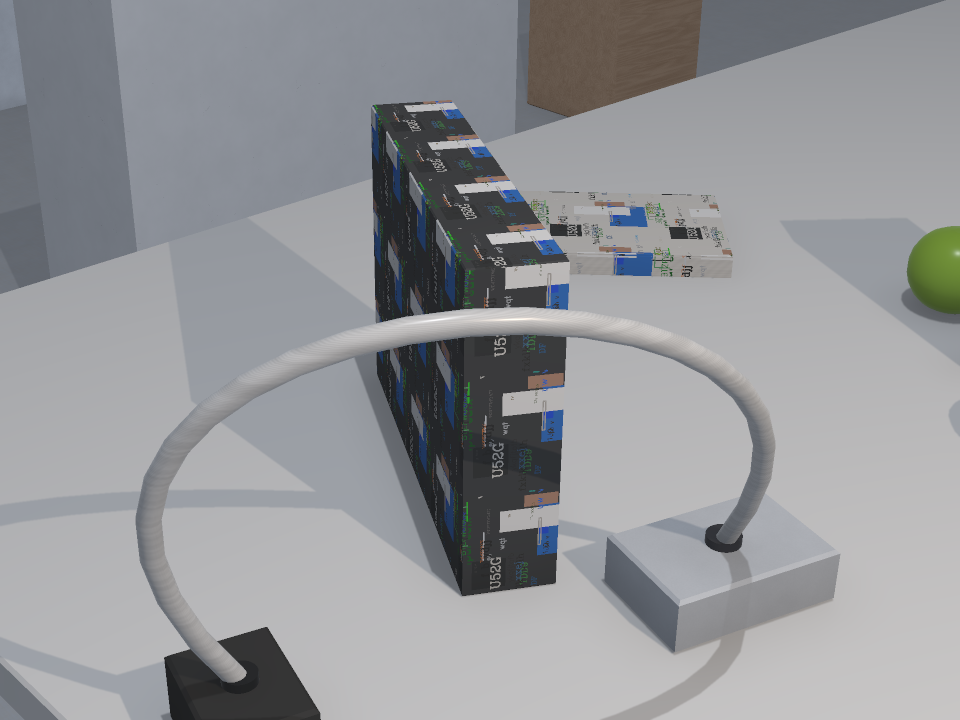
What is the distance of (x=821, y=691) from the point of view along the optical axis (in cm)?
73.5

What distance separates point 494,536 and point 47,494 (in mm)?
288

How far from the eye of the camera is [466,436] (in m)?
0.753

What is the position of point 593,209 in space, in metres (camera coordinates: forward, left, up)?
(1.258, -0.098, 0.129)

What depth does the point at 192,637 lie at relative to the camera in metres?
0.644

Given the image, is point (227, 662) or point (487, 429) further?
point (487, 429)

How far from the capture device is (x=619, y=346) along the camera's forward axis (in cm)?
106.9

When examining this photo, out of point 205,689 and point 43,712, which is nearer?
point 205,689

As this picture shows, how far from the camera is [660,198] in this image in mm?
1282

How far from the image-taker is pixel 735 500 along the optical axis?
2.717 ft

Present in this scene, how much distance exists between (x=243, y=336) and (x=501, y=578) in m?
0.359

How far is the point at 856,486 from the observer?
90.5cm

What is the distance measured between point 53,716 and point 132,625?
0.072 meters

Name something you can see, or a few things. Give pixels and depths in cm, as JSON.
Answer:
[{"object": "book", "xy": [636, 233], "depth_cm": 121.2}]

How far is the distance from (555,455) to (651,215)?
51.7 centimetres

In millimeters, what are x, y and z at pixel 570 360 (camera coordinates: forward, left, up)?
(1049, -65, 0)

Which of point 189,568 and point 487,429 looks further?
point 189,568

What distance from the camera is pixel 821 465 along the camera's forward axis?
0.926 meters
